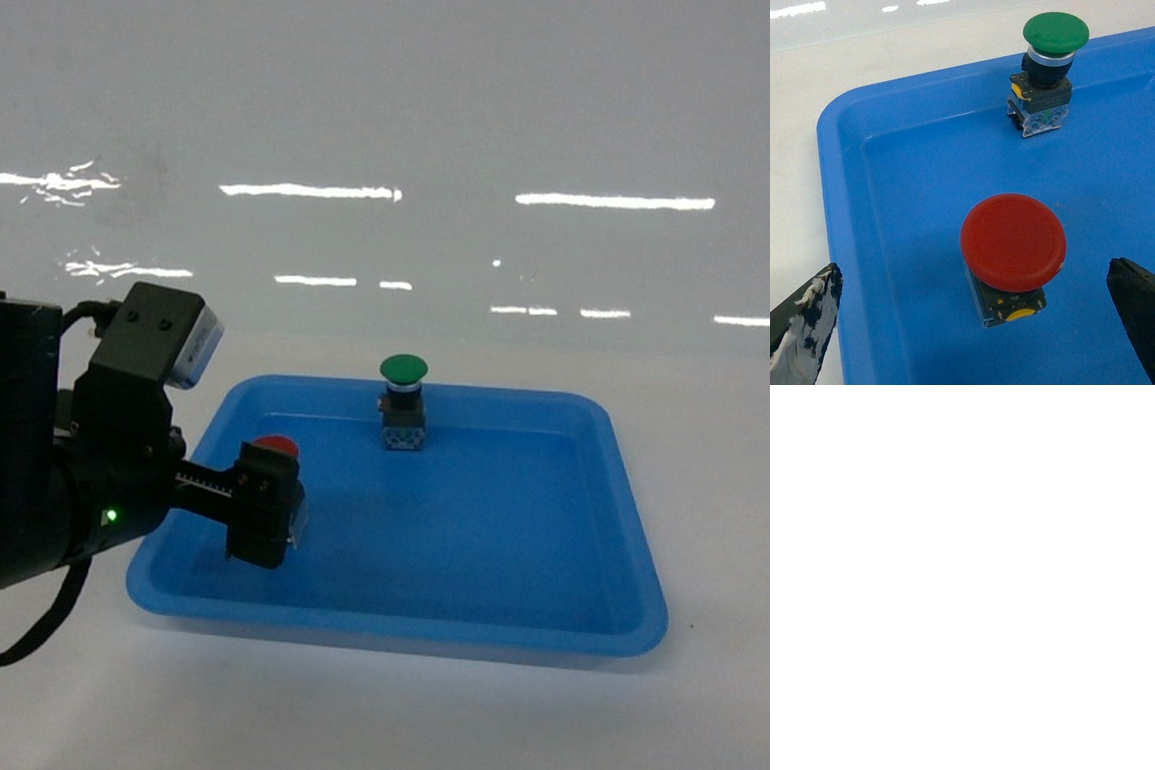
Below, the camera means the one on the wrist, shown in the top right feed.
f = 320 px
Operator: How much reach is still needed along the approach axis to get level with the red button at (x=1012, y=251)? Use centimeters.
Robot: 1.5 centimeters
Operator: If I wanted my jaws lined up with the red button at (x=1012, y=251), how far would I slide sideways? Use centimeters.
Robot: Right by 1.5 centimeters
